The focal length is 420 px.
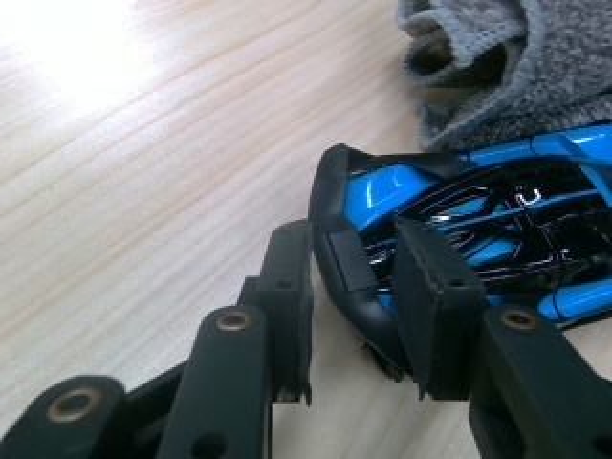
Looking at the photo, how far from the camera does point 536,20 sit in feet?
0.423

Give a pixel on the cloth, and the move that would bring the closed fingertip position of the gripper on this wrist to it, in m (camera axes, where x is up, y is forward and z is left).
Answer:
[567,58], offset (0.064, 0.020, -0.074)

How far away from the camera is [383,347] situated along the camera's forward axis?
0.088 meters

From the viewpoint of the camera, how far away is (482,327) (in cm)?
6.8

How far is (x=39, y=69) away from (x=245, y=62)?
0.275 ft

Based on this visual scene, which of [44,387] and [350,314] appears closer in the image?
[350,314]

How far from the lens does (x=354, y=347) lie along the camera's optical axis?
0.421 ft

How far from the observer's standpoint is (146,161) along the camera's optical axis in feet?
0.505

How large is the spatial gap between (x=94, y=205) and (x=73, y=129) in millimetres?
36

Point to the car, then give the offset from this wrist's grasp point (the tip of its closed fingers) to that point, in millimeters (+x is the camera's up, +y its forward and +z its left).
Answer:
[523,230], offset (7, -9, -44)

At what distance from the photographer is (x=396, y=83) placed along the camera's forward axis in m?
0.190

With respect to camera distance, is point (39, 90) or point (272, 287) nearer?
point (272, 287)

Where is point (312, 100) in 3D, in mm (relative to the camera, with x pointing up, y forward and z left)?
(56, 179, -3)

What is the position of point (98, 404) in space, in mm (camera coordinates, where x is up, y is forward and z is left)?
(-24, 57, 29)

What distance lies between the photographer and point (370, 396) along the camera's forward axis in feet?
0.398

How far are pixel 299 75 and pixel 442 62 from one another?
6.2cm

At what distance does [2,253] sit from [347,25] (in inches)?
6.94

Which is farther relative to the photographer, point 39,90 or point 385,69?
point 385,69

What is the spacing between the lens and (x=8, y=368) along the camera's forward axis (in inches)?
4.54
